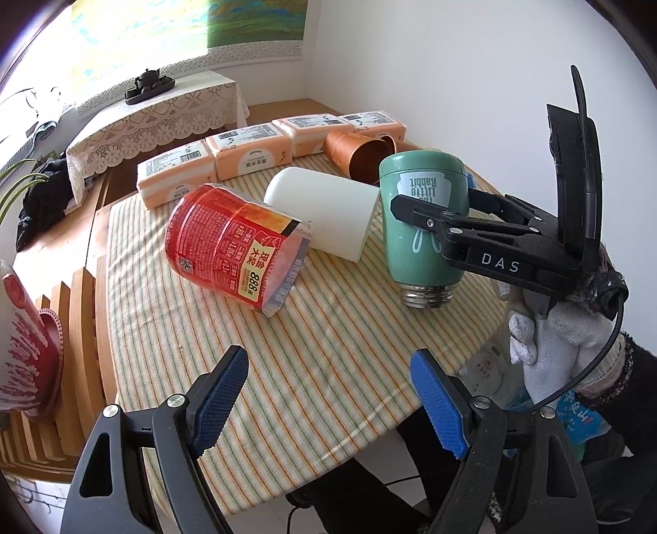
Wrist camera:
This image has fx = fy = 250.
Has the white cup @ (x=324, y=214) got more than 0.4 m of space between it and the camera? no
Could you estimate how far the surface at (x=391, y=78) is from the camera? 0.910 m
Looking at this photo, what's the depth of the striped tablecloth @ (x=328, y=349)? 0.198 m
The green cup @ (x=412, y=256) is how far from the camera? 0.174 m
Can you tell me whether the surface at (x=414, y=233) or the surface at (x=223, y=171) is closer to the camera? the surface at (x=414, y=233)
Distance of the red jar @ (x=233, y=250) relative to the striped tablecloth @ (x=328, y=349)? 0.106 m
